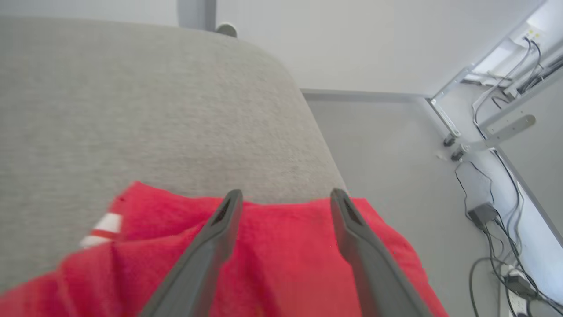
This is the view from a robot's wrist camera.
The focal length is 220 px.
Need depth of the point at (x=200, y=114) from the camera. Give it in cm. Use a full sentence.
Relative to the camera, the point at (x=200, y=114) sits at a depth of 20.6cm.
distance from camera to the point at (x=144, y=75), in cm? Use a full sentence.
The distance from the camera to the point at (x=144, y=75) is 21.2cm.
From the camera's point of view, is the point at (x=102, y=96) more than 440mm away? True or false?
False
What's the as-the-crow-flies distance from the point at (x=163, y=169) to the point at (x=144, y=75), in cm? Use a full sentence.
The segment joining the point at (x=163, y=169) and the point at (x=144, y=75) has a length of 11.3cm.
